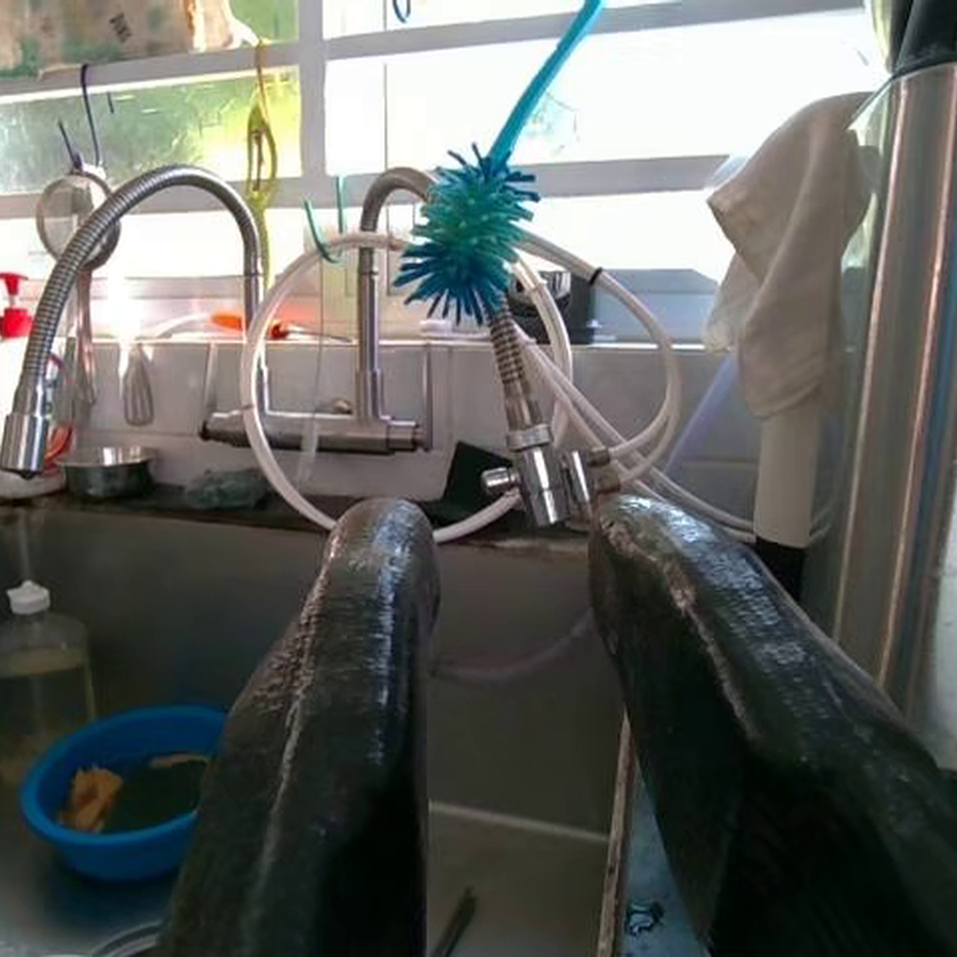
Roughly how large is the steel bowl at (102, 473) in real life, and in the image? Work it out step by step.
Actual size ≈ 7.0 cm
Edges: (64, 473), (150, 473)
Size in the image = 150 − 64 = 86 px
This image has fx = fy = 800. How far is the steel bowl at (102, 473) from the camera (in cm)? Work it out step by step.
Depth = focal length × actual size ÷ size in the image = 800 × 7.0 ÷ 86 = 65.1 cm
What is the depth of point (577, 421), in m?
0.514
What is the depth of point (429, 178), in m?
0.489
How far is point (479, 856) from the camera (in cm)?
58.4
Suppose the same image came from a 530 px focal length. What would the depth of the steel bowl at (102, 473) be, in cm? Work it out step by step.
Depth = focal length × actual size ÷ size in the image = 530 × 7.0 ÷ 86 = 43.1 cm
